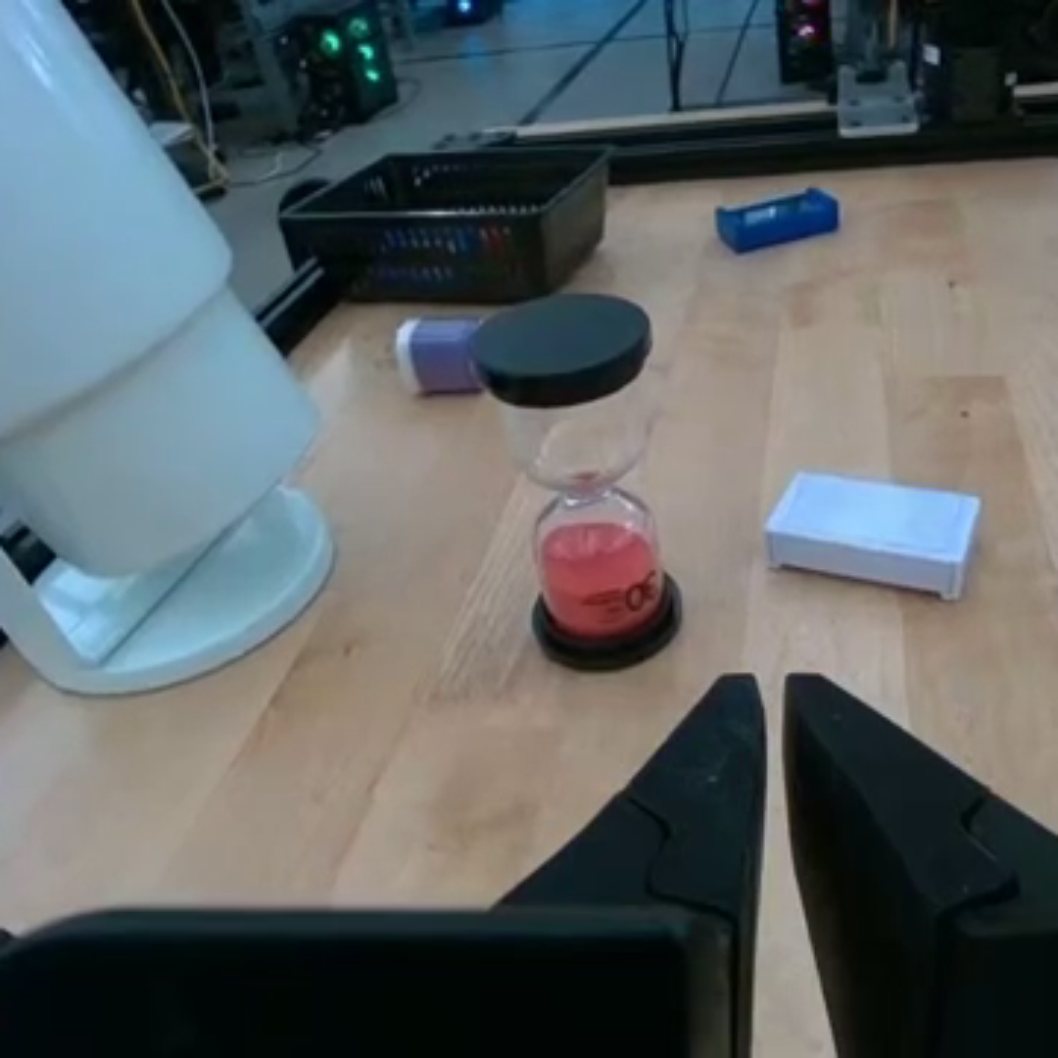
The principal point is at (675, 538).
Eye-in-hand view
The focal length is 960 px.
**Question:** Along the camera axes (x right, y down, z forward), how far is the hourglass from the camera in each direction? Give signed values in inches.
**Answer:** [-1.1, -1.8, 9.0]

